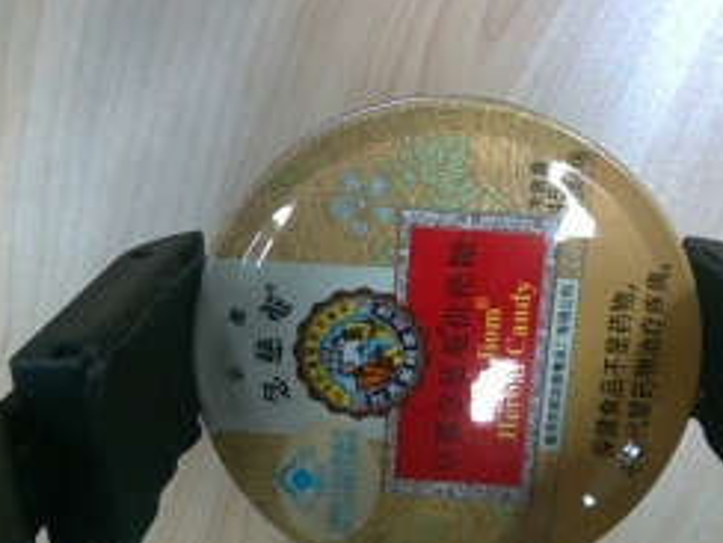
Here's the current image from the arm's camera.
Input: What's the depth to the spot at (478, 4)?
Output: 15.1 cm
Input: What's the range from the camera to the spot at (460, 22)?
Output: 15.2 cm
Input: Depth estimate for the spot at (256, 384), please.
Output: 8.9 cm
Input: what is distance between the spot at (256, 384) and the spot at (188, 93)
Output: 9.8 cm
Input: Give me the depth of the spot at (502, 146).
Output: 8.0 cm
